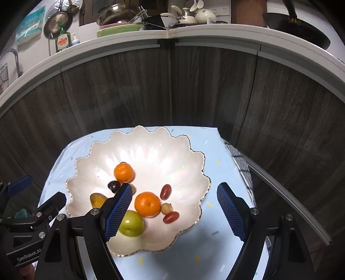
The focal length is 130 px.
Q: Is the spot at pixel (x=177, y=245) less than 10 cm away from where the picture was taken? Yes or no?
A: no
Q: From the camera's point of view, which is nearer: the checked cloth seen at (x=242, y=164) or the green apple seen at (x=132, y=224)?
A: the green apple
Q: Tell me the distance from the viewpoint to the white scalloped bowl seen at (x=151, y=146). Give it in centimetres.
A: 32 cm
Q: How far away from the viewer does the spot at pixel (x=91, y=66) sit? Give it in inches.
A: 13 in
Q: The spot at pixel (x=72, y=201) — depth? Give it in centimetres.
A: 18 cm
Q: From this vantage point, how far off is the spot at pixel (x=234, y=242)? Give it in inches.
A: 7 in
